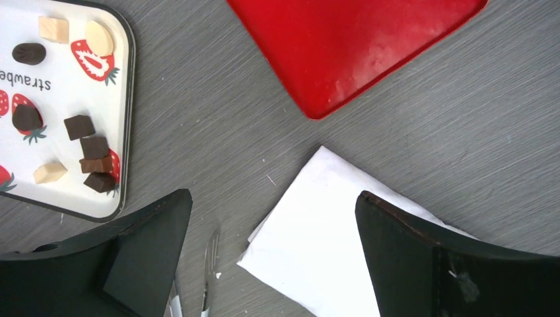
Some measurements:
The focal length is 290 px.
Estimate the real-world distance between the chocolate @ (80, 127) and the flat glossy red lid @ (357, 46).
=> 0.335 m
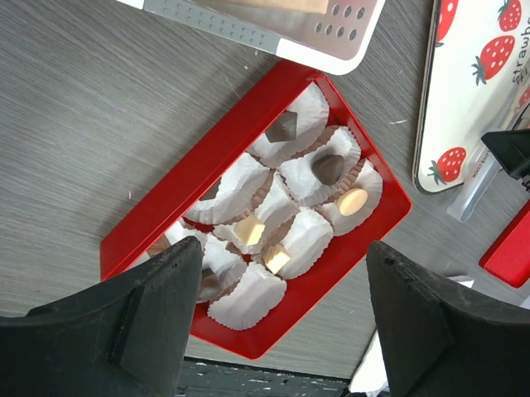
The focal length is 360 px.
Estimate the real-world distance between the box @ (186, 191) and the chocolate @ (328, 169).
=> 0.149 m
